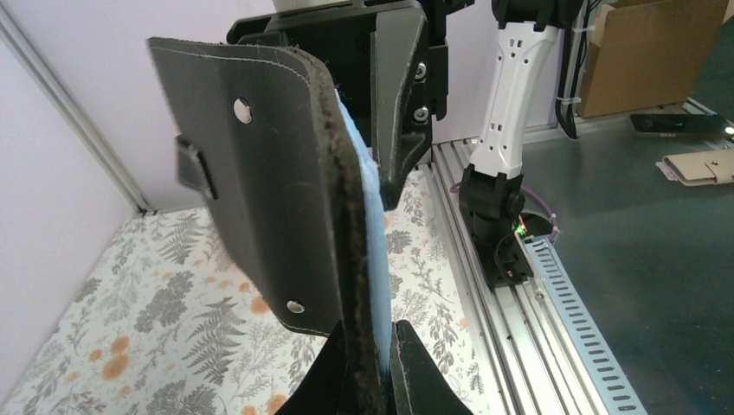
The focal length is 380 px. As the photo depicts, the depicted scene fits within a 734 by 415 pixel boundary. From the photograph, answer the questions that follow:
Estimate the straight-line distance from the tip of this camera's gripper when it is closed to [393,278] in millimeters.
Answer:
525

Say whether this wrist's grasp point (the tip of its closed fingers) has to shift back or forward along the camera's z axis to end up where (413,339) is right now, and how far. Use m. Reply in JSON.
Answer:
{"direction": "back", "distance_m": 0.017}

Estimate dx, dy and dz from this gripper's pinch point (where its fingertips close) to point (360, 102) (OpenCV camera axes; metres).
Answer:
(-0.006, -0.084, 0.082)

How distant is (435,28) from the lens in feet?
0.566

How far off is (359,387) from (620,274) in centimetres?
60.7

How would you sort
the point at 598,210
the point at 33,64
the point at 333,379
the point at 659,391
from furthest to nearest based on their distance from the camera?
the point at 33,64
the point at 598,210
the point at 659,391
the point at 333,379

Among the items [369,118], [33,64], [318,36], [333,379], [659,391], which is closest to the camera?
[333,379]

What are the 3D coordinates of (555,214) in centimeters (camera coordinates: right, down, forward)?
(32.5, 1.5, 64.9)

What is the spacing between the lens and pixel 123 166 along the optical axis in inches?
33.70

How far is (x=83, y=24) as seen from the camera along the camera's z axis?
66.7 cm

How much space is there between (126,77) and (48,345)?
1.661 feet

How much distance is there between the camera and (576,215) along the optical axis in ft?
2.096

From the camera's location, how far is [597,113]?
0.835m

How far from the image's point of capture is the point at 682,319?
1.569 ft

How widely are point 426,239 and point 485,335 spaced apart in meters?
0.200

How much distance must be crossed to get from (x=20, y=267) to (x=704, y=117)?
1303mm

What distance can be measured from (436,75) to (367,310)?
15.4 cm

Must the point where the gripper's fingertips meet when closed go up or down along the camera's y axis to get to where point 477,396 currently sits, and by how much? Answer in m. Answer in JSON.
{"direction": "down", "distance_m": 0.199}

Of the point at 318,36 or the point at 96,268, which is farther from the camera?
the point at 96,268

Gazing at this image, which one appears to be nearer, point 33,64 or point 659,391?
point 659,391

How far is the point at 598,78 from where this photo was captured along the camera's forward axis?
782 mm

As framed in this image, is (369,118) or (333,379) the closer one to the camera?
(333,379)

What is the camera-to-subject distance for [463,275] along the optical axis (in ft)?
1.951

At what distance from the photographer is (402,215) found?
0.721m

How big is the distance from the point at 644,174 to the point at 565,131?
0.182 m

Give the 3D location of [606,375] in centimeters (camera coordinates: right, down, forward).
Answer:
(28.5, 20.3, 44.5)

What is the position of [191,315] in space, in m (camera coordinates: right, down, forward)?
(-0.298, 0.184, 0.628)
